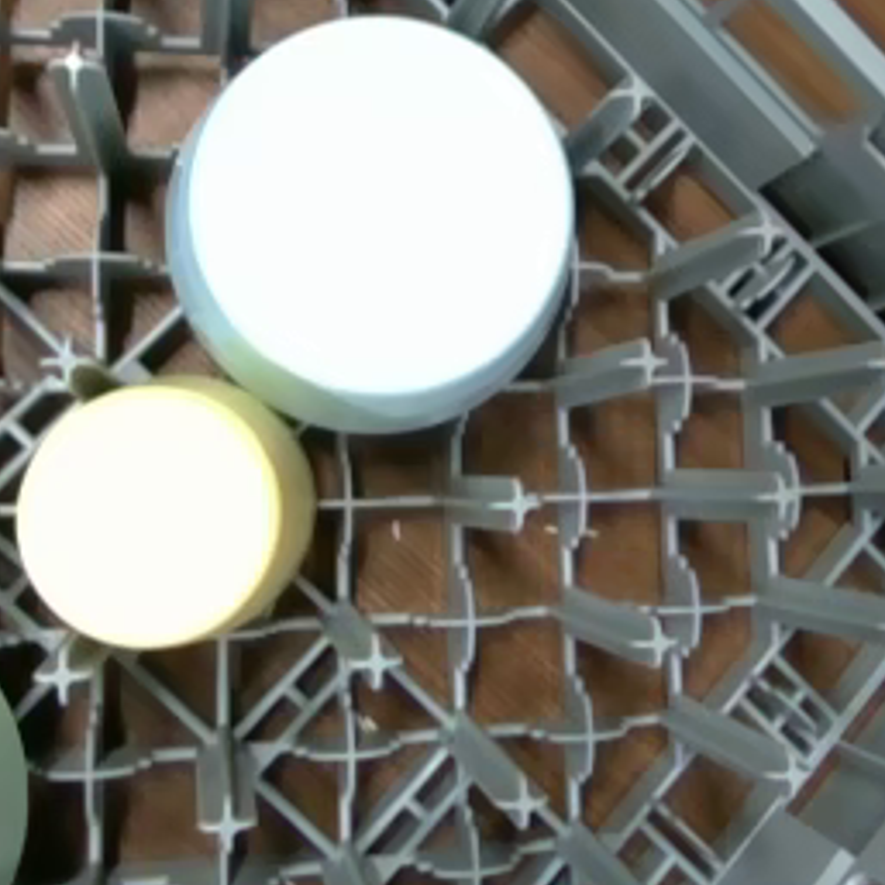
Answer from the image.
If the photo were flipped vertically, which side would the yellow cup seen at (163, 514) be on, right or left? Left
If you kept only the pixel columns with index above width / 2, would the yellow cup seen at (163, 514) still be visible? No
